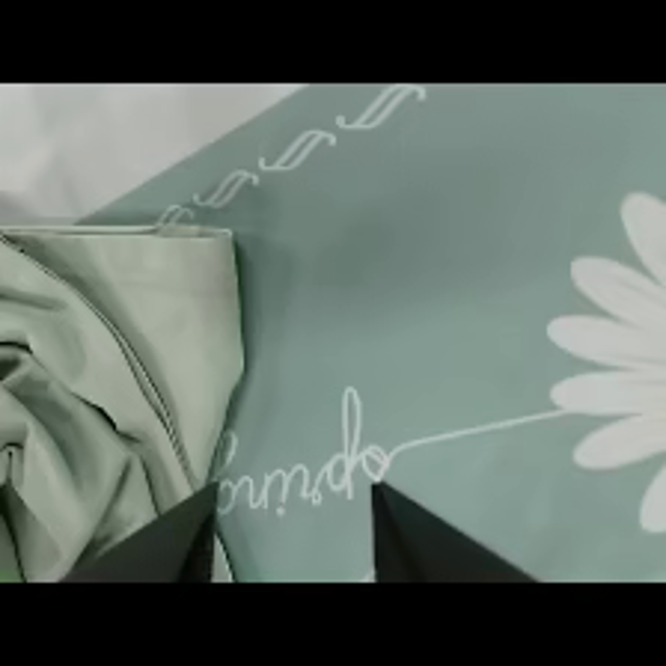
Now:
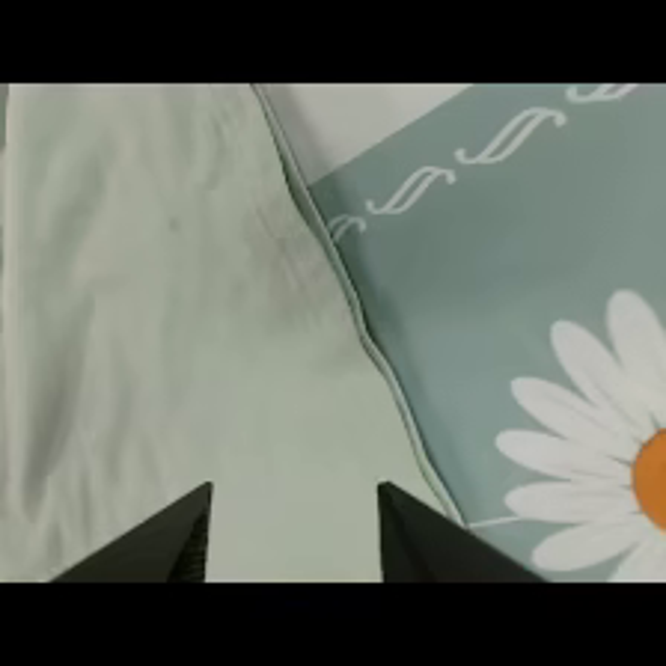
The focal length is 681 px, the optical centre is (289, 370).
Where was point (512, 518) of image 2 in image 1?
[554, 416]
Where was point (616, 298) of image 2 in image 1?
out of view
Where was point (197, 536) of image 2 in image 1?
on the gripper
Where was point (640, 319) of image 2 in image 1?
out of view
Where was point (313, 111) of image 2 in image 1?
out of view
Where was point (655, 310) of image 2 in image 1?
out of view
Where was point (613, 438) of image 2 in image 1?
out of view
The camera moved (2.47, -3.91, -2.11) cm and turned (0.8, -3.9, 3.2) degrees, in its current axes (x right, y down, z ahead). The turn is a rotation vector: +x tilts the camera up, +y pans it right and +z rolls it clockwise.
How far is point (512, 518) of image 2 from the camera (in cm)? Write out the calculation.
Same point in image 1: (554, 416)
Lens distortion: small
Without the rotation = (554, 416) rotated by (-0.8, 3.9, -3.2) degrees = (612, 410)
Shift in y = 410 − 518 = -108 px
Pixels from centre = 410 − 370 = 40 px
Depth = (focal length × move down − pixels from centre × move ahead) / shift = (681 × (-3.91) − 40 × (-2.11)) / (-108) = (-2662.71 − (-84.4)) / (-108) = -2578.31 / (-108) = 23.9 cm
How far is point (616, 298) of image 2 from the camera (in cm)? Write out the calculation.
Same point in image 1: out of view, so can't triangulate
Depth by eye ≈ 20.4 cm
